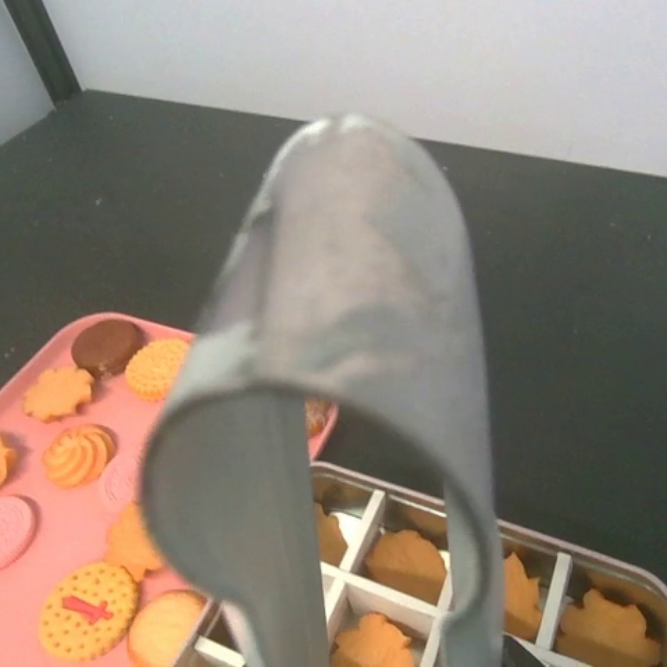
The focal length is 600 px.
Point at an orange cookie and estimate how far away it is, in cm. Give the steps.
Pixel: (59, 395)
Edges: (23, 403), (92, 382)
Apparent size = √((92 - 23)² + (403 - 382)²) = 72 px
True size ≈ 4.4 cm
Distance = focal length · true size / apparent size = 600 · 4.4 / 72 = 36.7 cm
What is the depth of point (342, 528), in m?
0.297
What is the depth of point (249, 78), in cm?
65.8
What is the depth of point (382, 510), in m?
0.290
